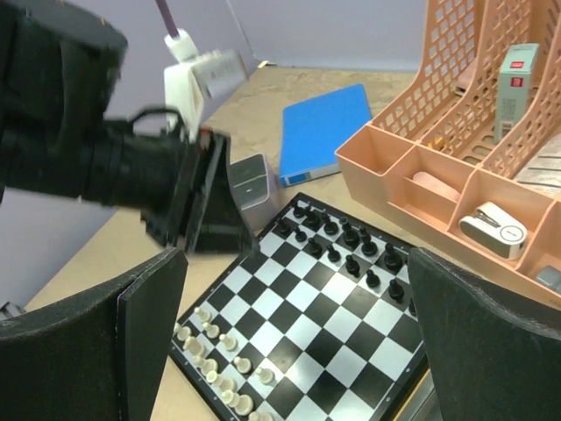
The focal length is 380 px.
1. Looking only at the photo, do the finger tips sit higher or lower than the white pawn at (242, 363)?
Higher.
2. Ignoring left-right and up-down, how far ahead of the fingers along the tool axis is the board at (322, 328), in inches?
3.3 in.
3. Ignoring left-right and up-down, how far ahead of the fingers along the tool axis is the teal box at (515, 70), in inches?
12.4 in.
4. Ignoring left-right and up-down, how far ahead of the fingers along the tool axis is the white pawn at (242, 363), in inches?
2.1 in.
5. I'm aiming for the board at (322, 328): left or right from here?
Right.
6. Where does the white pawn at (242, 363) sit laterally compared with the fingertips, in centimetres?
6.2 cm to the left.
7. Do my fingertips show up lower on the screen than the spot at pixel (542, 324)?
No.
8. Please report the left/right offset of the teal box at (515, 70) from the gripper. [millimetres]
246 mm to the right.
